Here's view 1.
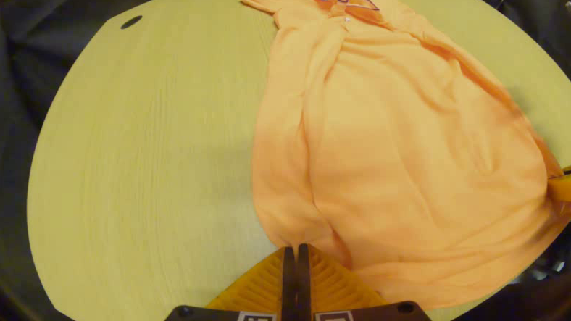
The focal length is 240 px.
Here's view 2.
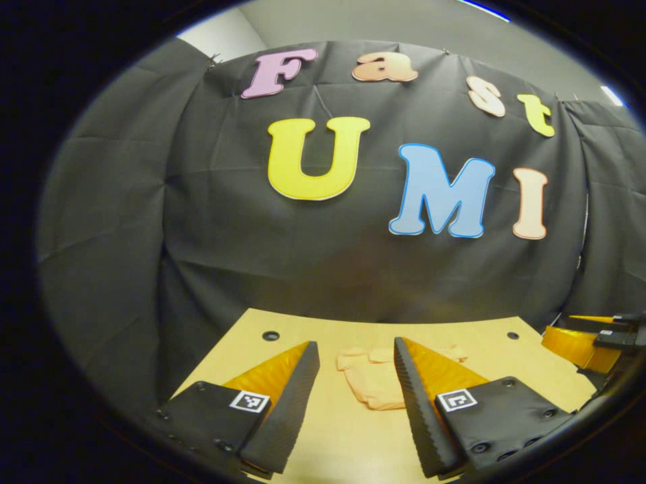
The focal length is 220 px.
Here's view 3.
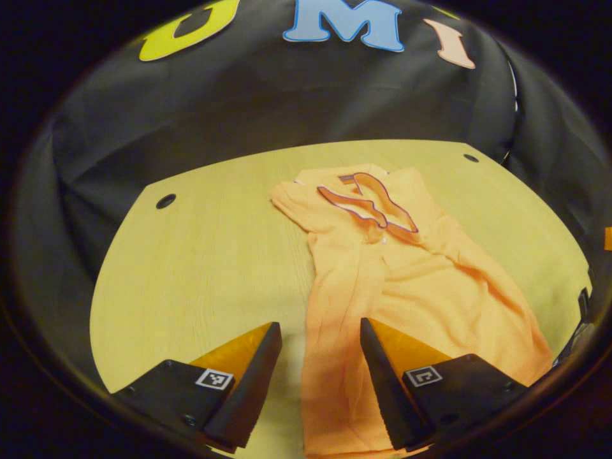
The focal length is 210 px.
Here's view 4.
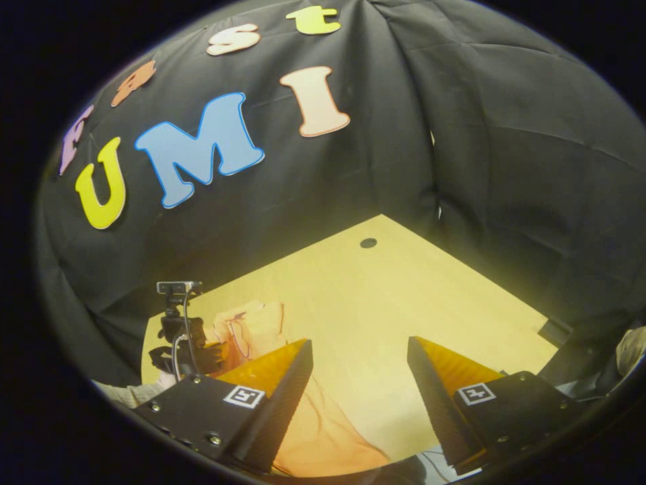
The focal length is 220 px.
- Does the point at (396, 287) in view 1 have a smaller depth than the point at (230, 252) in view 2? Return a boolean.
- true
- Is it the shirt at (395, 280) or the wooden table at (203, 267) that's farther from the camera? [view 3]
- the wooden table
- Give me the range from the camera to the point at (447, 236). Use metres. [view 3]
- 0.247 meters
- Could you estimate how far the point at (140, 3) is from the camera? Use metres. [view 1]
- 0.422 meters
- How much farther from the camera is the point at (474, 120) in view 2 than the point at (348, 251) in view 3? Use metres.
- 0.314 meters
